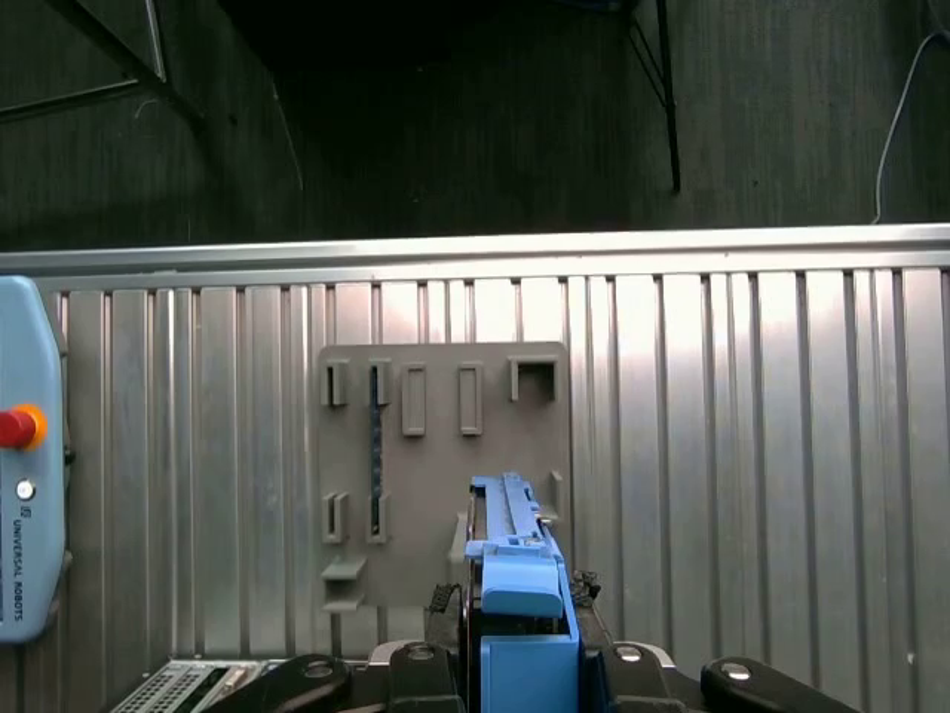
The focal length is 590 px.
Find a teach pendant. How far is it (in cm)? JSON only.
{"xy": [24, 476], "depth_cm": 46.2}
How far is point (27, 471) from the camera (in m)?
0.461
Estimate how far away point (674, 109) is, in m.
1.179
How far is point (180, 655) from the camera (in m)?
0.496
